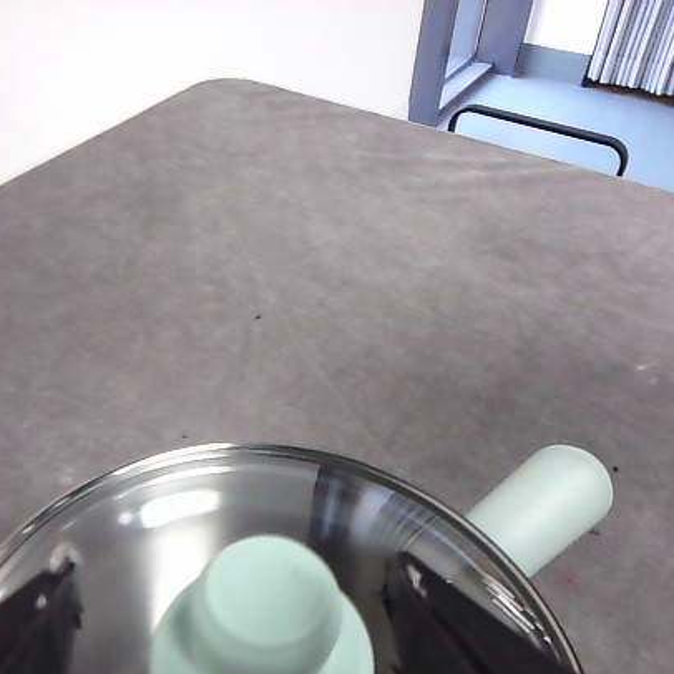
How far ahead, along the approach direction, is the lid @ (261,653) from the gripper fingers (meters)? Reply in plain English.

The approach depth from the fingertips to the lid @ (261,653) is about 0.016 m.

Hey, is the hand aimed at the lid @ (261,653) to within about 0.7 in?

No.

